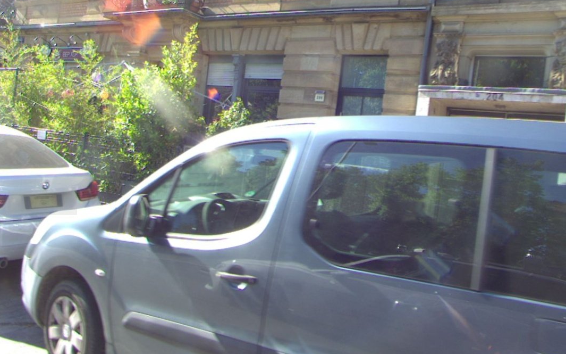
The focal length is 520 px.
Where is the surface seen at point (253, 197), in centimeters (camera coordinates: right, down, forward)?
(-24, 16, 431)

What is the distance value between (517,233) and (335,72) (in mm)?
9500

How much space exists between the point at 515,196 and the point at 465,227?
216 mm

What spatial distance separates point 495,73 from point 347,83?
165 inches

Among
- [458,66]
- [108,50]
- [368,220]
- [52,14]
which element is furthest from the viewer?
[52,14]

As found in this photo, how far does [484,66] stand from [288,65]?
453 cm

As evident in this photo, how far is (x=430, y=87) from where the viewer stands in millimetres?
9486

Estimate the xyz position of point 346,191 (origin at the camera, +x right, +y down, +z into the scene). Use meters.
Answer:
(0.28, 0.06, 2.33)

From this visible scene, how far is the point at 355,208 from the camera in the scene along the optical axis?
2.38 meters

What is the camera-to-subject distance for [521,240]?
199 cm

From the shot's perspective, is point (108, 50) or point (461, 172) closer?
point (461, 172)

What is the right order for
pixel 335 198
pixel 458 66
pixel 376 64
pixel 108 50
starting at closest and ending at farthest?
pixel 335 198 < pixel 458 66 < pixel 376 64 < pixel 108 50

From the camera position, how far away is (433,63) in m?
9.94

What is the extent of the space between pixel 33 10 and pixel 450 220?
18.2 metres

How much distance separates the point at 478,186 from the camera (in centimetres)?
209

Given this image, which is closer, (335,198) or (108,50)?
(335,198)

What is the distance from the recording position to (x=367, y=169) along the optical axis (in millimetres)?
2163

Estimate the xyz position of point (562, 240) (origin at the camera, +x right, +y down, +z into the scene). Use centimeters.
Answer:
(101, 22, 190)

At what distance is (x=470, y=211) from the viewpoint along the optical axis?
2.02 metres

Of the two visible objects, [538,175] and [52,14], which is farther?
[52,14]

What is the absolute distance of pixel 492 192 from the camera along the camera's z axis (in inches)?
80.5

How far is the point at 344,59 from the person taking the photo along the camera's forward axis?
1133cm

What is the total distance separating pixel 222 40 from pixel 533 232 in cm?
1155
